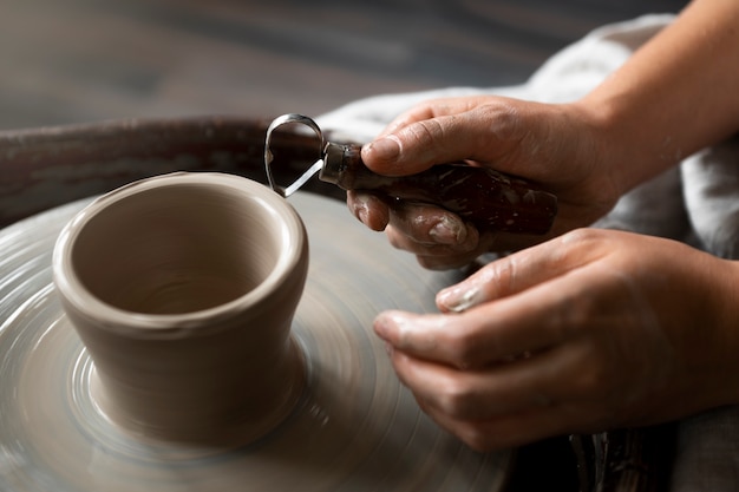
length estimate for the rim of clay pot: 118 mm
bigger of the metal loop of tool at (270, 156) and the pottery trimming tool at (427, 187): The pottery trimming tool
